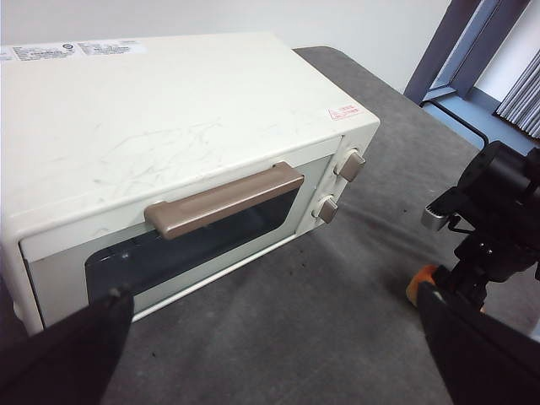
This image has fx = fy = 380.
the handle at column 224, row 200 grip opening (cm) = 2.5
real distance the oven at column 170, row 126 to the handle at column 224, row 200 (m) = 0.080
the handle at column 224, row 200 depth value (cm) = 29.0
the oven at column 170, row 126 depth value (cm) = 31.4
